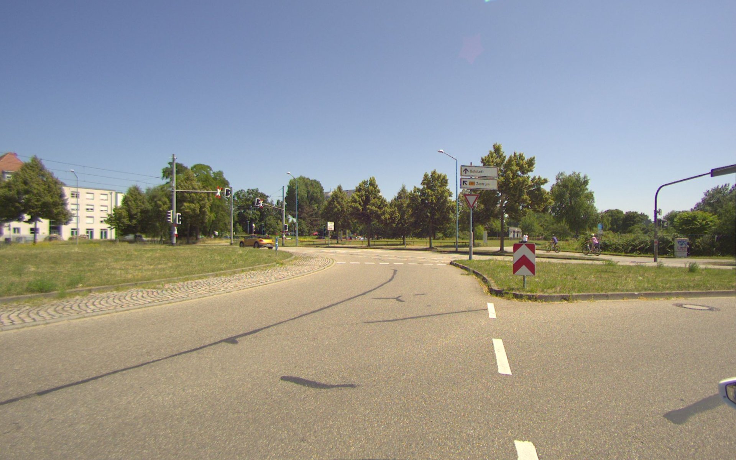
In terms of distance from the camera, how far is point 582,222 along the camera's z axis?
5858 centimetres

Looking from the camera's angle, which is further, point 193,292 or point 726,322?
point 193,292

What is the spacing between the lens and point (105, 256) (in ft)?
52.3

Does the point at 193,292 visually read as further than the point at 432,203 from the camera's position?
No

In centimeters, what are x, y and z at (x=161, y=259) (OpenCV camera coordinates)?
(-830, 102, 1497)

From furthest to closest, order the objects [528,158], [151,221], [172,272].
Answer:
[151,221] → [528,158] → [172,272]

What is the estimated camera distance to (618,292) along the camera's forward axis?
9.16 meters

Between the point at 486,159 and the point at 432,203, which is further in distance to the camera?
the point at 432,203

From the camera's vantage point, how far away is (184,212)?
57282 millimetres

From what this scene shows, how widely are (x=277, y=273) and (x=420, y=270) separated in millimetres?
5600

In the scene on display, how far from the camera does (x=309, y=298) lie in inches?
327

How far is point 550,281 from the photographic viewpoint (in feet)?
32.5

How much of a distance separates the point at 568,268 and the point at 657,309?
602cm

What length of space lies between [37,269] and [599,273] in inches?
663

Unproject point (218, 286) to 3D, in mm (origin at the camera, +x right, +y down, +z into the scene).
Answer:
(-3813, 1283, 9467)

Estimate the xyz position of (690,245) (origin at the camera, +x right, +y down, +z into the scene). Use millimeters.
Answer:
(27636, 1062, 32637)

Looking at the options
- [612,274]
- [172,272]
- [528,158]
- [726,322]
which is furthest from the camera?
[528,158]

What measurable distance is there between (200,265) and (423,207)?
36.9m

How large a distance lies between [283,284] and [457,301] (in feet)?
15.9

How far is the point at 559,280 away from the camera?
32.6 feet

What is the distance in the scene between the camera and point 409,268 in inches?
625

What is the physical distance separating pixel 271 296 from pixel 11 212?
6258cm

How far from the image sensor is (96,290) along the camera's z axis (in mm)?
8182
